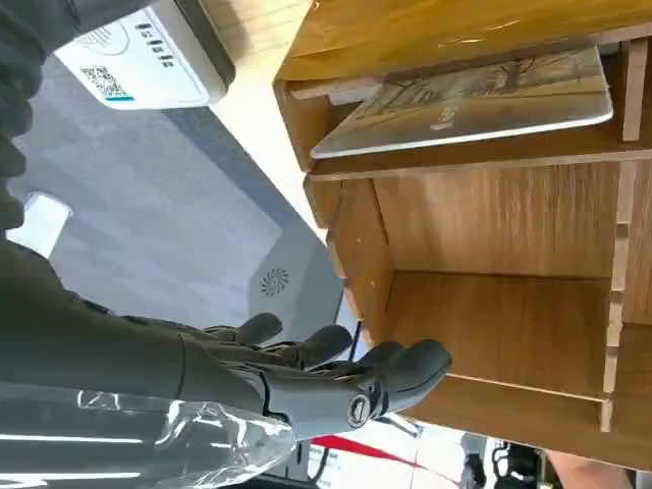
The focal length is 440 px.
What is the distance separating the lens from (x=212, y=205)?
6.988 ft

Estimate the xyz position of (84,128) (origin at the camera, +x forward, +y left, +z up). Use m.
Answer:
(1.825, 1.020, 0.488)

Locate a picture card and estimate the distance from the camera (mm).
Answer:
(475,100), 91 mm

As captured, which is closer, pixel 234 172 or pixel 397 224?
pixel 397 224

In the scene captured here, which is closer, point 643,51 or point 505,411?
point 643,51

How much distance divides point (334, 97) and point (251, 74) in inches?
3.54

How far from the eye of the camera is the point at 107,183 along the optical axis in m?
2.24

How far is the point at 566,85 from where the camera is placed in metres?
0.08

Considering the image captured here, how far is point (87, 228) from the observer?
2.97 m

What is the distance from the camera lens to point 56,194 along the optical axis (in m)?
2.58

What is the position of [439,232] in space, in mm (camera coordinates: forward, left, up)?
(210, -54, 6)

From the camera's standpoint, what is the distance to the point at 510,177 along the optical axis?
0.585 feet

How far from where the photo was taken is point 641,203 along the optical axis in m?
0.16

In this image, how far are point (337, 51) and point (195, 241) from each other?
2.63 m

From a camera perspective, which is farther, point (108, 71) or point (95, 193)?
point (95, 193)

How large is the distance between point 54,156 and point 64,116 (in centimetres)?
44.3

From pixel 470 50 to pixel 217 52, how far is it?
138 mm

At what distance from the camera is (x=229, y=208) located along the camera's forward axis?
210.9 centimetres

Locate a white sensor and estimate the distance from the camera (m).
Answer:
(144, 52), 0.200 m
